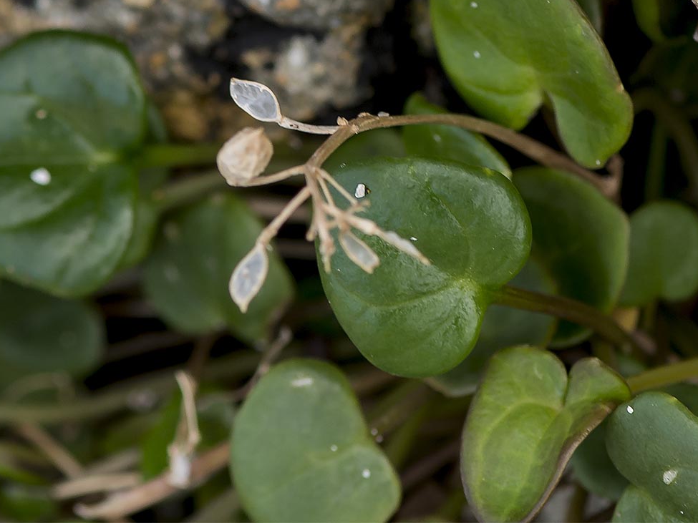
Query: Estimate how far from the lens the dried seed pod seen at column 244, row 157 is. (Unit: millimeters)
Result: 80
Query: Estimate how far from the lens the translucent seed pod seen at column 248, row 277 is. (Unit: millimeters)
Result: 81
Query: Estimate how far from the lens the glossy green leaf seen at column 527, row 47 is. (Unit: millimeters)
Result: 95
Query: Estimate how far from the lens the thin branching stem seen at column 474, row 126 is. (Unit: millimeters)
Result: 96
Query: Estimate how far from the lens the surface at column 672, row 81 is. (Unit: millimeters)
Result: 110
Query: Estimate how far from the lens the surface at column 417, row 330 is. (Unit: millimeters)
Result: 87
